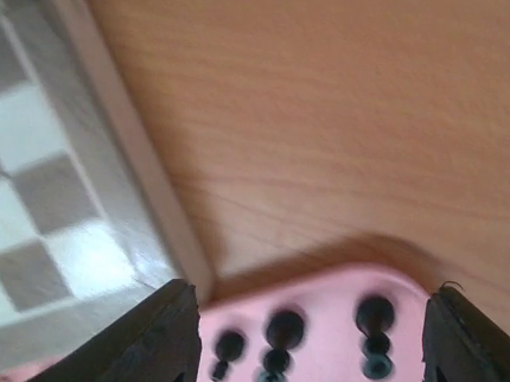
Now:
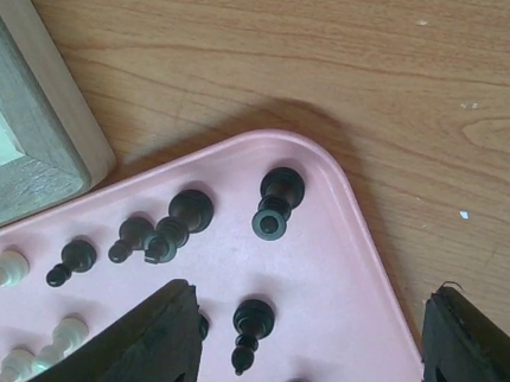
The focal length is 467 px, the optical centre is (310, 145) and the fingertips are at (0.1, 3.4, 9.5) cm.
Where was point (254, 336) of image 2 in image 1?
out of view
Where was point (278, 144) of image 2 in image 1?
[371, 275]
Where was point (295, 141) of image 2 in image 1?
[388, 275]
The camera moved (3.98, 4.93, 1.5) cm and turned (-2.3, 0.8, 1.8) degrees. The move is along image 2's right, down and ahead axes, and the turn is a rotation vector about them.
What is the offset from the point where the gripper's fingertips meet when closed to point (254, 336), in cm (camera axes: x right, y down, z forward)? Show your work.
Match in image 1: out of view, so can't triangulate
Estimated depth ≈ 20.9 cm
Right of the camera = (x − centre x) × depth ÷ focal length = (254 − 310) × 20.9 ÷ 467 = -2.5 cm
Down from the camera = (y − centre y) × depth ÷ focal length = (336 − 145) × 20.9 ÷ 467 = 8.5 cm
From the fingertips = (right, down, depth) − fingertips = (-2.5, 8.5, 20.9) − (0.1, 3.4, 9.5) = (-2.6, 5.1, 11.4) cm
If I closed now, would that point be between the fingertips? no
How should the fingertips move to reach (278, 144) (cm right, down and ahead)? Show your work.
Match in image 1: (371, 275)
Lens distortion: small
Without the rotation = (371, 275) rotated by (2.3, -0.8, -1.8) degrees = (368, 253)
Parallax in y = 253 − 144 = 109 px
Pixels from centre = 253 − 145 = 108 px
Depth = (focal length × move down − pixels from centre × move ahead) ÷ parallax = (467 × 4.93 − 108 × 1.5) ÷ 109 = (2302.31 − 162) ÷ 109 = 2140.31 ÷ 109 = 19.6 cm
Right of the camera = (x − centre x) × depth ÷ focal length = (278 − 310) × 19.6 ÷ 467 = -1.3 cm
Down from the camera = (y − centre y) × depth ÷ focal length = (144 − 145) × 19.6 ÷ 467 = 0.0 cm
From the fingertips = (right, down, depth) − fingertips = (-1.3, 0.0, 19.6) − (0.1, 3.4, 9.5) = (-1.4, -3.4, 10.1) cm
If I closed now, would that point be between the fingertips? no
